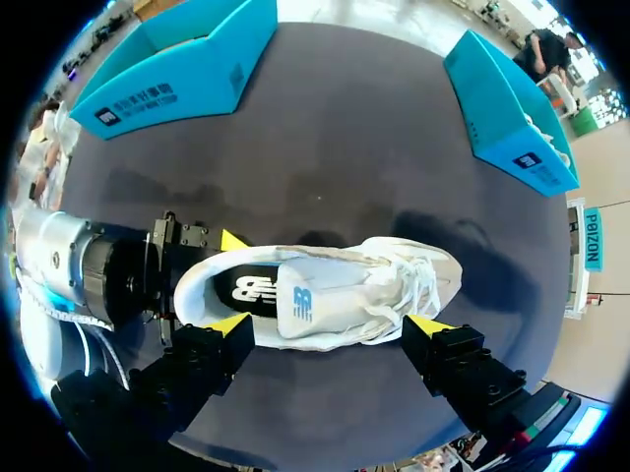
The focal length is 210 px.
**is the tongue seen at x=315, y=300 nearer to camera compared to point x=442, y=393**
no

